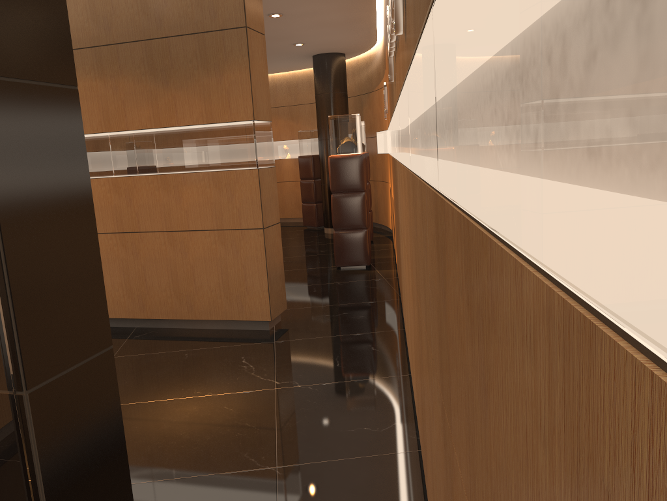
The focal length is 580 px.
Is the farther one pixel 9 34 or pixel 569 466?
pixel 9 34

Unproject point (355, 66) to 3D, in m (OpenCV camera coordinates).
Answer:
(0.44, -3.61, 11.34)

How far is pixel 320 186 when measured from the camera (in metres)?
11.8

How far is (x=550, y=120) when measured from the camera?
0.43m

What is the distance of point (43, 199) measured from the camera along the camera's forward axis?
1.73 m

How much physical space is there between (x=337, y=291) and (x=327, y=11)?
11.9 ft

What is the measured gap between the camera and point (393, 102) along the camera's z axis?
196 inches

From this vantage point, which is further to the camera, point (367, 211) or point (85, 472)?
point (367, 211)

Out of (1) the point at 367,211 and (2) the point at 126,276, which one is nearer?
(2) the point at 126,276

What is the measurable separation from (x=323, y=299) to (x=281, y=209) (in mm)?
7377

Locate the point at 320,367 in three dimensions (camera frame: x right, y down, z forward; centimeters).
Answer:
(-10, 86, 424)

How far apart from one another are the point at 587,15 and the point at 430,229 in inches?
48.2

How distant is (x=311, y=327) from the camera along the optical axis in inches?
206

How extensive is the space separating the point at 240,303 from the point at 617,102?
5.01 m

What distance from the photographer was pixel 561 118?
1.32 feet

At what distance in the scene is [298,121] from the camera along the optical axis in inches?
503

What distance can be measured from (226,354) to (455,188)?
3.92 m

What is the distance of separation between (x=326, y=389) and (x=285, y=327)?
1506mm

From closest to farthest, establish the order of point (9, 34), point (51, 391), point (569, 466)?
point (569, 466)
point (9, 34)
point (51, 391)

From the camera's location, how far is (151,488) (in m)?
2.81

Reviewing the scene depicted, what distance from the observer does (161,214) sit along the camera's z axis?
5241 millimetres

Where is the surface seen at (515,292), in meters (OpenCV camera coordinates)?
(0.17, 0.04, 0.55)

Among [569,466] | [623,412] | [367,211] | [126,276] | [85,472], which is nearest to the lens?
[623,412]
